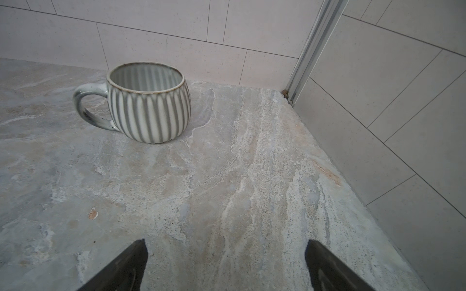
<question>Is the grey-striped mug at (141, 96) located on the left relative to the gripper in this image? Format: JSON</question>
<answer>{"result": true}</answer>
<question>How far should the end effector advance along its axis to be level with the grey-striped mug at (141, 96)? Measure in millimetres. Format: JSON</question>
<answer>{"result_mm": 122}</answer>
